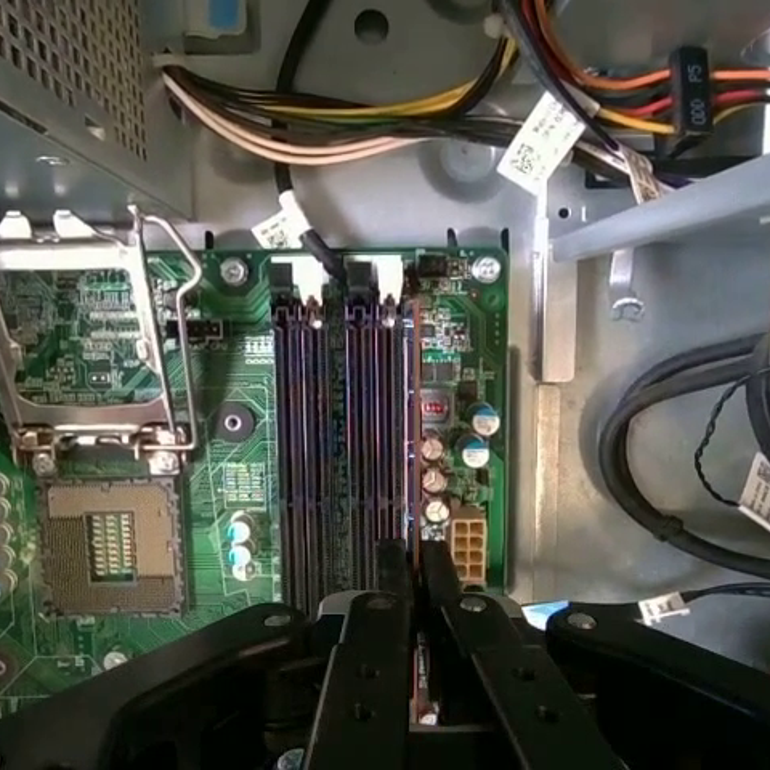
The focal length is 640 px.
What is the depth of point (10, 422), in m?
0.176
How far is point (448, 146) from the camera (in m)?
0.188
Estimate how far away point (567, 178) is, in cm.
18.4
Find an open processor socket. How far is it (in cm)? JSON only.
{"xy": [113, 547], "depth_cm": 18.9}
